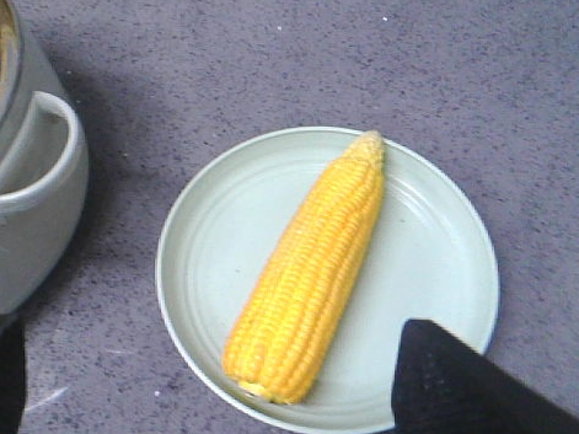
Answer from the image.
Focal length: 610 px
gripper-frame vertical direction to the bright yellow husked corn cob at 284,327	down
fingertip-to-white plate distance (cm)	28.2
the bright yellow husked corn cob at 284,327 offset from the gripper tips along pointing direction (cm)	17.9
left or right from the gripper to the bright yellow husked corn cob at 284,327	right
